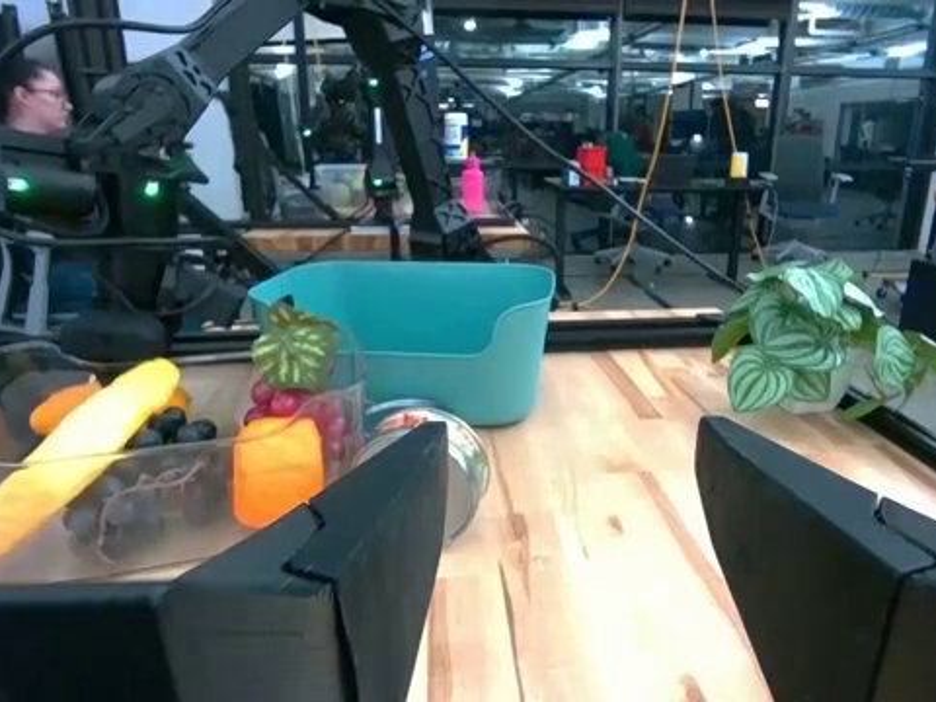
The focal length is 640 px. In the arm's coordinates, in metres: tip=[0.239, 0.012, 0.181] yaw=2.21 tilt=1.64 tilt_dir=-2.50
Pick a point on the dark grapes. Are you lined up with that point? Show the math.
Dark grapes: at (149, 468)
Where the gripper would land, going straight down: below the picture
Error right in the picture ≈ -0.236 m
Error up in the picture ≈ 0.235 m
Picture right, in the arm's axes = (cos(yaw), sin(yaw)) = (cos(2.21), sin(2.21)) = (-0.597, 0.803)
Picture up, in the arm's axes = (-sin(yaw), cos(yaw)) = (-0.803, -0.597)
Move = error right × picture right + error up × picture up = -0.236 × (-0.597, 0.803) + 0.235 × (-0.803, -0.597) = (-0.048, -0.330) m
Target = tip + move = (0.239, 0.012) + (-0.048, -0.330) = (0.191, -0.318) m
Length of the move = √((-0.048)² + (-0.330)²) = 0.333 m
Lined up (within 0.02 m)? 0.333 ≥ 0.02, so no
